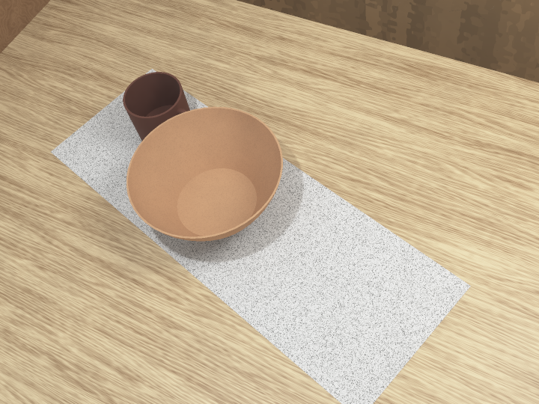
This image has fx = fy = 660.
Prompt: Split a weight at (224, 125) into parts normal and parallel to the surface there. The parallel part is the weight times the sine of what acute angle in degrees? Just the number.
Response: 64

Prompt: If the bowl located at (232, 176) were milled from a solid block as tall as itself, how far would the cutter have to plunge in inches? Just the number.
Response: 3.5

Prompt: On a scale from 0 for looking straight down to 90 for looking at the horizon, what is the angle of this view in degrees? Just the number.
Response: 33

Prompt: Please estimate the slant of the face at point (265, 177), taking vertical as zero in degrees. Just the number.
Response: 32

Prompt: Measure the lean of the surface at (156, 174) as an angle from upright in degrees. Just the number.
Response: 30

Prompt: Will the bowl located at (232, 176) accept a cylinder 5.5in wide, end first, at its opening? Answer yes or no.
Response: yes

